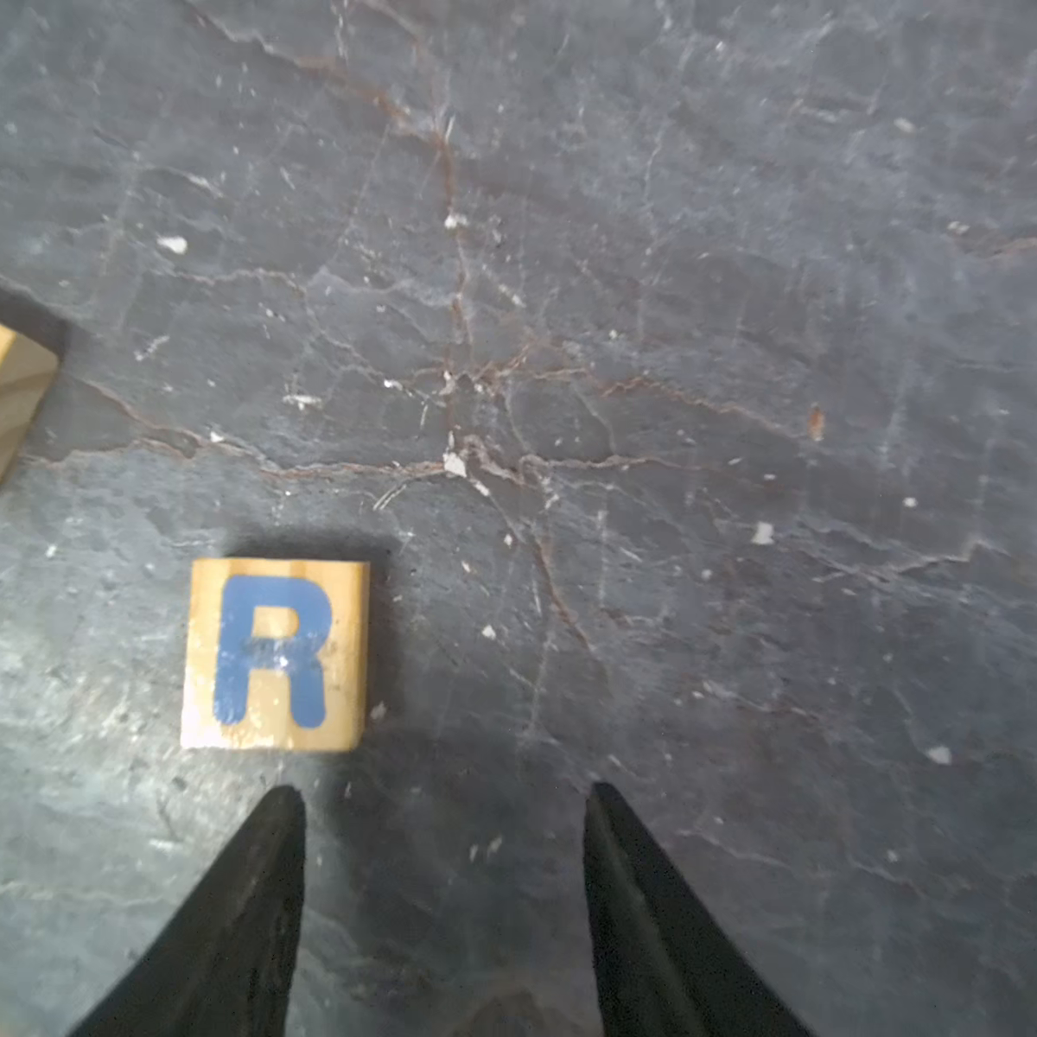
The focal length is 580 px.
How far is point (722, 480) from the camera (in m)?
0.12
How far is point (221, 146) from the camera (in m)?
0.12
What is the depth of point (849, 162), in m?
0.13
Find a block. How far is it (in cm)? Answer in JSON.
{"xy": [278, 617], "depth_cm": 10.0}
